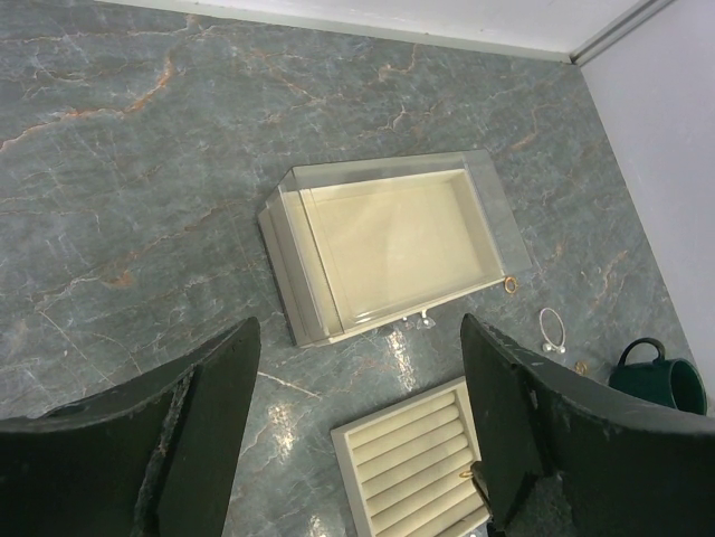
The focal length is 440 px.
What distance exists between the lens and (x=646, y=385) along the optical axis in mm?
583

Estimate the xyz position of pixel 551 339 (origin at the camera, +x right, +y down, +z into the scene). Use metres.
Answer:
(0.255, 0.095, 0.594)

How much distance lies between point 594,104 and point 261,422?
83.2 cm

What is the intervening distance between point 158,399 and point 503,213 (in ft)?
1.41

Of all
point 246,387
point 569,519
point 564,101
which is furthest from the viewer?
point 564,101

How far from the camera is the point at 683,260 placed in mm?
794

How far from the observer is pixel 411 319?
488mm

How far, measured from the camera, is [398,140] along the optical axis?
1.800ft

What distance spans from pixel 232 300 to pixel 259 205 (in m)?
0.10

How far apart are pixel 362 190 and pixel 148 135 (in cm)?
20.2

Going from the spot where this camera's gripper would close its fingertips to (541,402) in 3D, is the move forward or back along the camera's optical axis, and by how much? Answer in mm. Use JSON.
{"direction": "back", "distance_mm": 66}

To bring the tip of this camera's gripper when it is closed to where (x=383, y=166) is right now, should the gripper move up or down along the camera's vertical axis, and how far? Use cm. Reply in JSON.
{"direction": "up", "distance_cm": 11.4}

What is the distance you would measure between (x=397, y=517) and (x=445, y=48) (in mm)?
613

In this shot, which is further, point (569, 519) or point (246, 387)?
point (246, 387)

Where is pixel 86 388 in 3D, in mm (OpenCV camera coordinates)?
(-207, 89, 324)

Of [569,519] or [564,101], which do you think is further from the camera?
[564,101]

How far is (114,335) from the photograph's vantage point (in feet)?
1.12

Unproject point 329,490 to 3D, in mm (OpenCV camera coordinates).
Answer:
(-32, 199, 394)

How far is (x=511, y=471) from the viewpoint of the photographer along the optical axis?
0.329 ft

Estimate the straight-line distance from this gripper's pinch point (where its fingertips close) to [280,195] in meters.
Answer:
0.24

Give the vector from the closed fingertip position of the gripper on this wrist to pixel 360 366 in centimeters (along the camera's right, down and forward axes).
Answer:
(-0.2, 7.8, 29.2)

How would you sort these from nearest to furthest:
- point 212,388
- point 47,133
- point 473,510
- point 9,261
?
1. point 212,388
2. point 9,261
3. point 47,133
4. point 473,510

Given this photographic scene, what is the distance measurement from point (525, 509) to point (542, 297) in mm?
560

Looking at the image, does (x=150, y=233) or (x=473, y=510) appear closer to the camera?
(x=150, y=233)

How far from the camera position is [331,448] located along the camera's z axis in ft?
1.33

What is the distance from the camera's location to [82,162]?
1.187ft

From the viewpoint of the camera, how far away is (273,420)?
0.39 m
